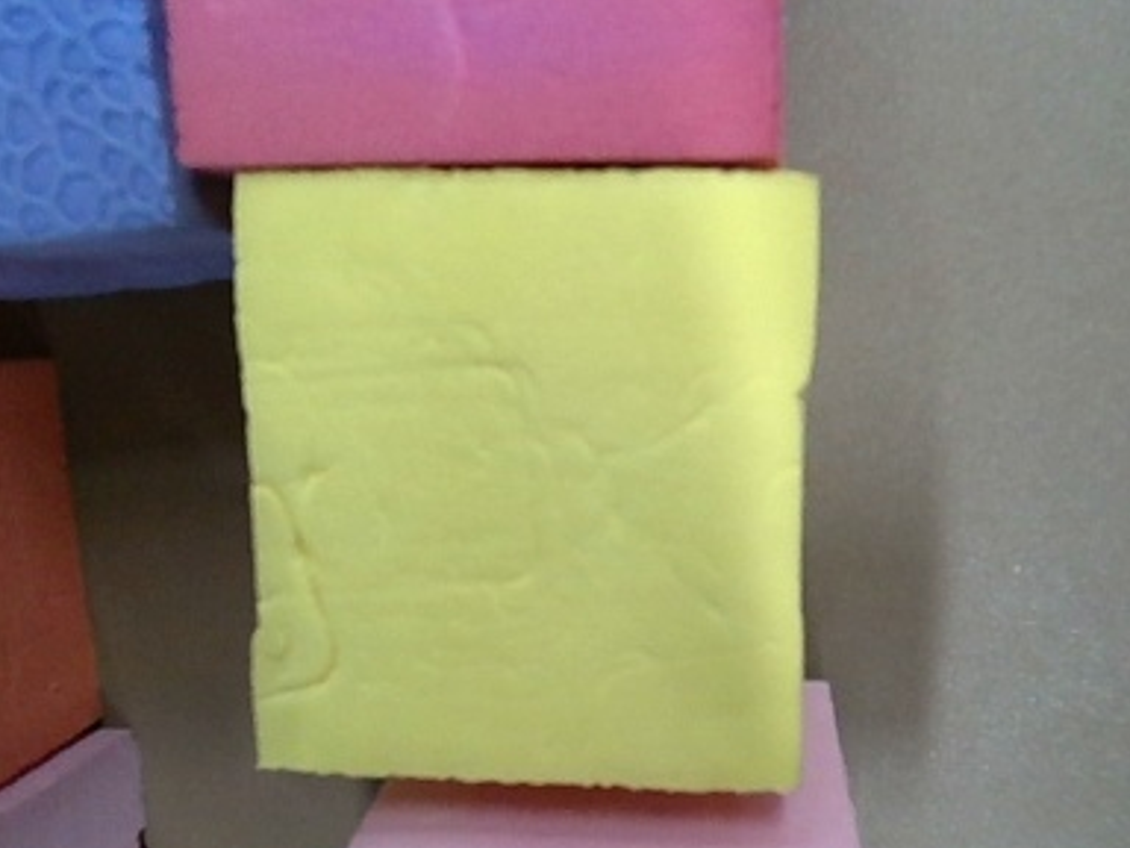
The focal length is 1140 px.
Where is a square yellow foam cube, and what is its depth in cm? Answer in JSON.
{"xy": [528, 381], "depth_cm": 11.0}
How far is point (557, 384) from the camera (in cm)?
11.0
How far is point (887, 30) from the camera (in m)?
0.158
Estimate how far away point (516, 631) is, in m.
0.115
